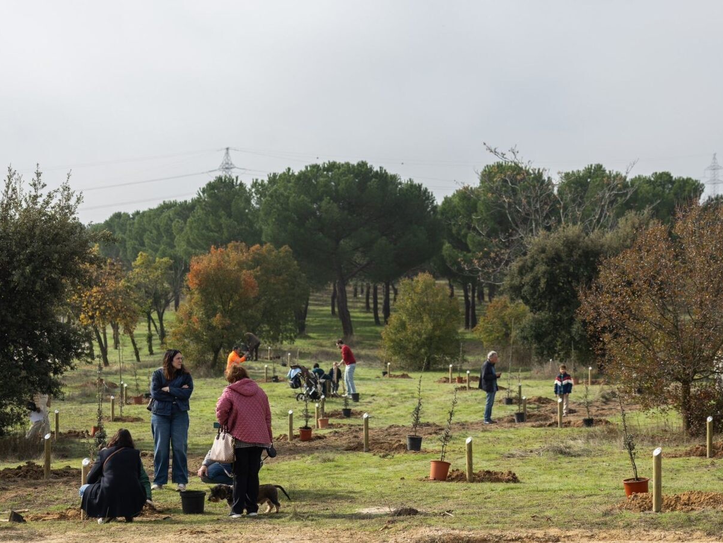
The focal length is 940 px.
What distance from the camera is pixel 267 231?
215 ft

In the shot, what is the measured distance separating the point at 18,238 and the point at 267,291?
36.6 m

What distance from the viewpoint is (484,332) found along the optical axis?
5100 centimetres

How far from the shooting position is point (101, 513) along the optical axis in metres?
10.2

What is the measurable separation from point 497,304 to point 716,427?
109 ft

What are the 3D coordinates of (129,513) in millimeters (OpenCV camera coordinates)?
(-2544, 2650, 10241)

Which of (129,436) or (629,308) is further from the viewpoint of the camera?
(629,308)

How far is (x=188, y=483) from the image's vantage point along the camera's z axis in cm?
1327

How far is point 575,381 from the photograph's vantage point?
36.2 meters

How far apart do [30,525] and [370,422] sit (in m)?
13.8

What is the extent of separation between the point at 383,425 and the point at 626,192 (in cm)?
4638

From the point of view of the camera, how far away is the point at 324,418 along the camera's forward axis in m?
23.1

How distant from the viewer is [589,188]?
61182 mm

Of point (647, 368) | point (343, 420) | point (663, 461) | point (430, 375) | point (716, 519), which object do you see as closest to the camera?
point (716, 519)

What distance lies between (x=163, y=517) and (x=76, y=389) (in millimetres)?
26969

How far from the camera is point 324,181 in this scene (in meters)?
66.0

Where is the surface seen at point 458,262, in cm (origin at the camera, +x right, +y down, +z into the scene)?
(680, -66, 6655)

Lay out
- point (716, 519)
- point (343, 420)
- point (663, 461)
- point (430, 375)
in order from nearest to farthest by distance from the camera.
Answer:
point (716, 519) < point (663, 461) < point (343, 420) < point (430, 375)

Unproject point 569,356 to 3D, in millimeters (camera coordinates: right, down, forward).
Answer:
(9316, 3819, 42501)

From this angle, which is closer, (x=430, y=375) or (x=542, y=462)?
(x=542, y=462)

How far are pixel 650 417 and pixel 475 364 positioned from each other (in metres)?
29.6

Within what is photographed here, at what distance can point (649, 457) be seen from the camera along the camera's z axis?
15711mm

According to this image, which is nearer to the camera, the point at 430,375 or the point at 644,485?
the point at 644,485
